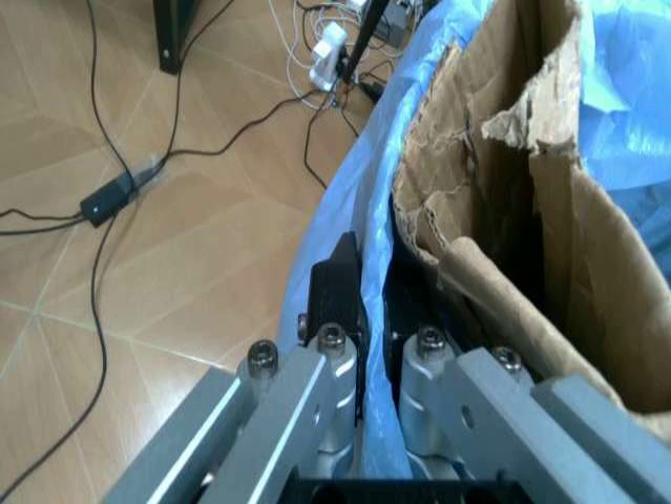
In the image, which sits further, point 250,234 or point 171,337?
point 250,234

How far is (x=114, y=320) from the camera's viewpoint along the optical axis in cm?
77.8

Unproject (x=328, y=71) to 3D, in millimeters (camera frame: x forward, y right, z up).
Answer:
(1244, -27, 491)

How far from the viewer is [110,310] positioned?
2.570 ft

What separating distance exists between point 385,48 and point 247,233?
0.948 m

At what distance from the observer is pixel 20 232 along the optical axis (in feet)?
2.582

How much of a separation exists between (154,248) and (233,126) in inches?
15.66

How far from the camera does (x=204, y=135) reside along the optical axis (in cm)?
104.9

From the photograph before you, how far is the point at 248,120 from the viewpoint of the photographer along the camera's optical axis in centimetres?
112.3

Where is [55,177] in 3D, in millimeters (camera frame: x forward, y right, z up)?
(861, -717, 142)

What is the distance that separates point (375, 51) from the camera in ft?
4.797

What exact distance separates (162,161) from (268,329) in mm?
477

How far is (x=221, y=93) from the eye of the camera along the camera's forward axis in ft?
3.720

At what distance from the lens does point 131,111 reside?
3.293 feet

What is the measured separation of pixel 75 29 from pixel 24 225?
54.4cm

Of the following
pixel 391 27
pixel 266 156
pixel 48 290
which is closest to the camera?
pixel 48 290

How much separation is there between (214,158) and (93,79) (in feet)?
1.273

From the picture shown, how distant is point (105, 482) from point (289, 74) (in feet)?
3.511

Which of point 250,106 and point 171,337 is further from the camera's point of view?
point 250,106

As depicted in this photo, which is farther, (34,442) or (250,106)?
(250,106)

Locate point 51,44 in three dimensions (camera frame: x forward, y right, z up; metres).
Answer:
(1.011, -0.848, 0.465)

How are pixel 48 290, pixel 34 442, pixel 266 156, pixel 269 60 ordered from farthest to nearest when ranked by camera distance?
pixel 269 60, pixel 266 156, pixel 48 290, pixel 34 442

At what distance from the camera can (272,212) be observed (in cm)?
101.6
